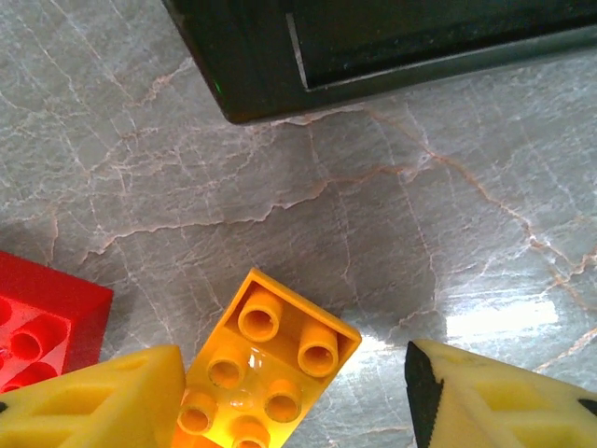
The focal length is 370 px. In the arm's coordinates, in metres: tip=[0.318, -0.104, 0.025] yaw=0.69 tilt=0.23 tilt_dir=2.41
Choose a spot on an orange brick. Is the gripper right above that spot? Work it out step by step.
Orange brick: pixel (270, 373)
Going straight down, the gripper lands at: (298, 360)
Gap right in the image ≈ -0.007 m
Gap up in the image ≈ -0.002 m
Image right, in the arm's axes = (cos(yaw), sin(yaw)) = (cos(0.69), sin(0.69)) = (0.771, 0.637)
Image up, in the arm's axes = (-sin(yaw), cos(yaw)) = (-0.637, 0.771)
Move = gap right × image right + gap up × image up = -0.007 × (0.771, 0.637) + (-0.002) × (-0.637, 0.771) = (-0.004, -0.006) m
New position = tip + move = (0.318, -0.104) + (-0.004, -0.006) = (0.314, -0.110) m
Distance to move = √((-0.004)² + (-0.006)²) = 0.007 m
Lined up (within 0.02 m)? 0.007 < 0.02, so yes
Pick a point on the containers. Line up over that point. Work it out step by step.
Containers: pixel (280, 65)
Going straight down, the gripper lands at: (298, 360)
Gap right in the image ≈ -0.001 m
Gap up in the image ≈ 0.067 m
Image right, in the arm's axes = (cos(yaw), sin(yaw)) = (cos(0.69), sin(0.69)) = (0.771, 0.637)
Image up, in the arm's axes = (-sin(yaw), cos(yaw)) = (-0.637, 0.771)
Move = gap right × image right + gap up × image up = -0.001 × (0.771, 0.637) + 0.067 × (-0.637, 0.771) = (-0.043, 0.051) m
New position = tip + move = (0.318, -0.104) + (-0.043, 0.051) = (0.275, -0.053) m
Distance to move = √((-0.043)² + 0.051²) = 0.067 m
Lined up before moving (within 0.02 m)? 0.067 ≥ 0.02, so no
